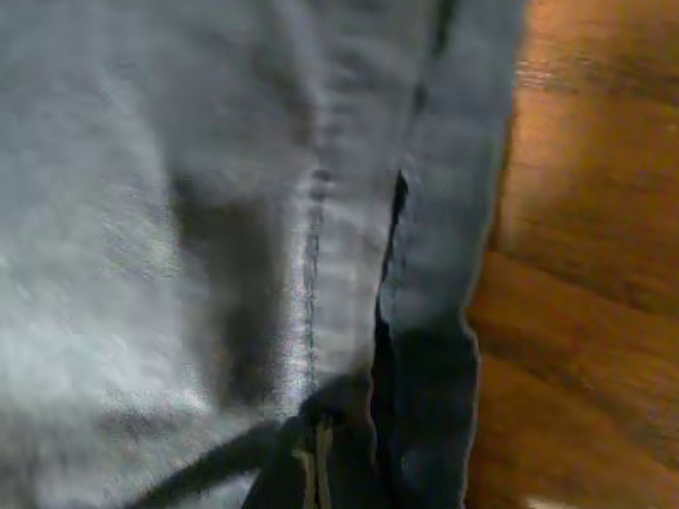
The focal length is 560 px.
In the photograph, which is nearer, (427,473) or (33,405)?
(427,473)

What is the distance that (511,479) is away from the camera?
0.280 ft

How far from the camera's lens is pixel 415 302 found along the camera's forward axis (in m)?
0.09

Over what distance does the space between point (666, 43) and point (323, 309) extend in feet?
0.19

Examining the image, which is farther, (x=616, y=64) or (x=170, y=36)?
(x=170, y=36)

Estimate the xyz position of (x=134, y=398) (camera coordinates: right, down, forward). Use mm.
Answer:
(-41, 29, 110)

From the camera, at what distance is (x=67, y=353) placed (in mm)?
116

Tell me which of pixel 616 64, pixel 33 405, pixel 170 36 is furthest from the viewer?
pixel 33 405

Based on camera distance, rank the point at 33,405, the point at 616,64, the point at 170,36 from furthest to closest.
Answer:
1. the point at 33,405
2. the point at 170,36
3. the point at 616,64

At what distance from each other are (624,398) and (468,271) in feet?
0.09

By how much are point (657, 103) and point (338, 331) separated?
54 millimetres

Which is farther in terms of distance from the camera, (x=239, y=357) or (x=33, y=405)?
(x=33, y=405)

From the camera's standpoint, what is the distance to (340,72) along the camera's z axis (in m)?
0.09

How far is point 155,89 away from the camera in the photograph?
0.10m

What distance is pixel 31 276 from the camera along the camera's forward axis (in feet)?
0.38

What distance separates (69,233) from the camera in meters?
0.11

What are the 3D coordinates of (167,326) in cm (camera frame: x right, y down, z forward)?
(-3.3, 1.4, 10.4)

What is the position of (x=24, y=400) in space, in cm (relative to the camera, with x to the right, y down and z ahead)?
(-7.2, 3.3, 12.3)

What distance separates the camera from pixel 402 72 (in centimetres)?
8.2

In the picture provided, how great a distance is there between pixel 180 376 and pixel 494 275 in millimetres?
61

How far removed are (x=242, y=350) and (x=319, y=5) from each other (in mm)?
58

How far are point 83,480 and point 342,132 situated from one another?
96 millimetres

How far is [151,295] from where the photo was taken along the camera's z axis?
105 mm
